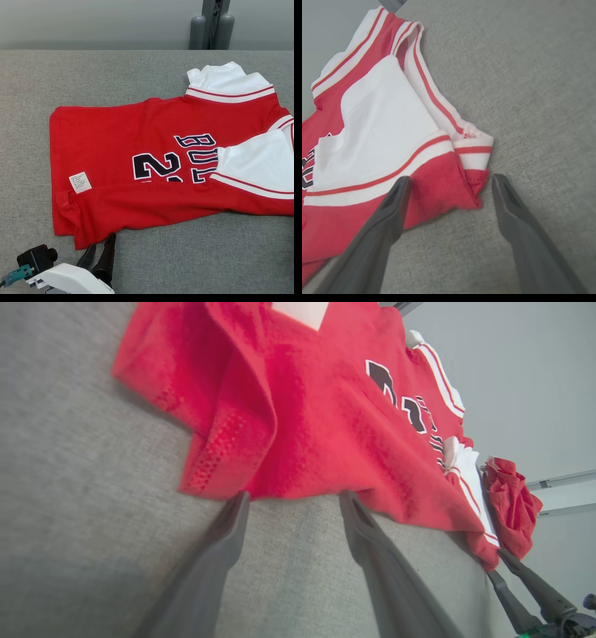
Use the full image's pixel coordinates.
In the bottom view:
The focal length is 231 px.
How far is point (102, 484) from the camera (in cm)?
6.9
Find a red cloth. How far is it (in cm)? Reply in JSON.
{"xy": [510, 508], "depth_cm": 38.8}
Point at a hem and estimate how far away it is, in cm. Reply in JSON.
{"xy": [279, 479], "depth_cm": 9.7}
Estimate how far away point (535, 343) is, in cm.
52.8
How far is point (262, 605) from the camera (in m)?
0.094
